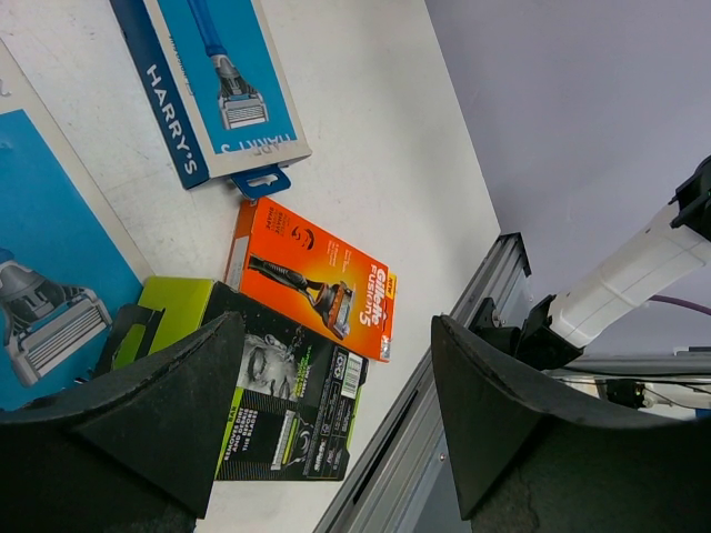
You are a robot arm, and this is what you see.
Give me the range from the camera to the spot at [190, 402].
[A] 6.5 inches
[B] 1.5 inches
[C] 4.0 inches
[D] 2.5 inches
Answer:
C
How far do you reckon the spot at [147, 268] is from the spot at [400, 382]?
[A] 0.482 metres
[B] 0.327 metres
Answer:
B
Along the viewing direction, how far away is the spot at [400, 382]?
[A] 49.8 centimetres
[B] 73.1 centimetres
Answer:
A
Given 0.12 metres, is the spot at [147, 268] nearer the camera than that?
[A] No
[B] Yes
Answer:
A
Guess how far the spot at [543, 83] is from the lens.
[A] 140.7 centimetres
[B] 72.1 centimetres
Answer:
B
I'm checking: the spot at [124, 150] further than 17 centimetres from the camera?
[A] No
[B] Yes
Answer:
B
